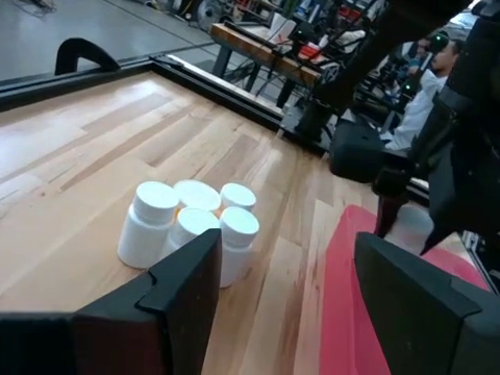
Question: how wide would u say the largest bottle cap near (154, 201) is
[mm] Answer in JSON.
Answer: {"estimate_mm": 32}

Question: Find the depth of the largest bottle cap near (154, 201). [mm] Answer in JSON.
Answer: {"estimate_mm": 270}

